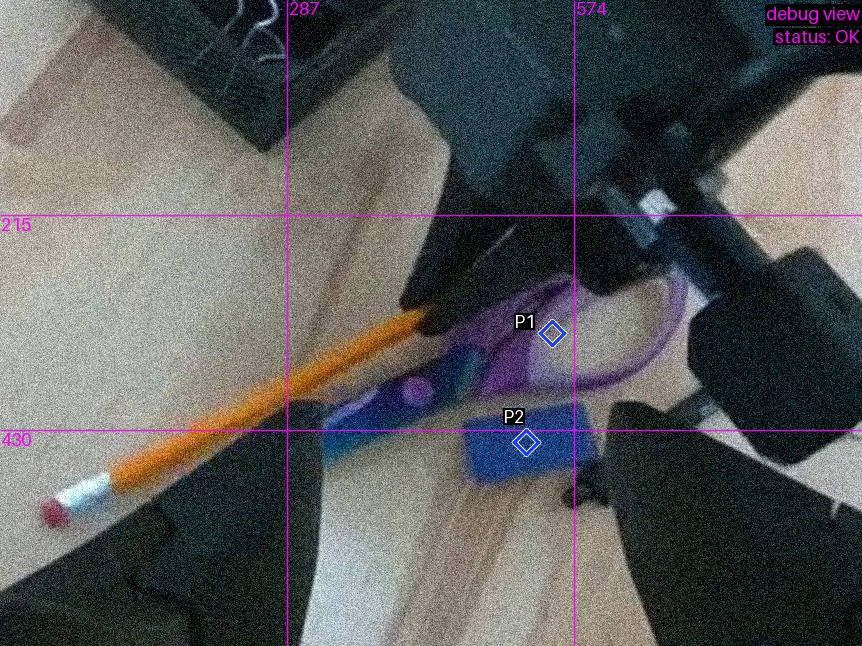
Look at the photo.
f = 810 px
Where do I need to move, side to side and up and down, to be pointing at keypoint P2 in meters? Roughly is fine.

That's 0.03 metres right and 0.08 metres down.

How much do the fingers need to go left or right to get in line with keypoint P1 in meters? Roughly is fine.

Probably 0.05 metres right.

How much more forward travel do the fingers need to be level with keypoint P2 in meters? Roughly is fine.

0.14 metres.

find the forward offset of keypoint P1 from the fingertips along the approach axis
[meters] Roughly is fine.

Around 0.17 metres to go.

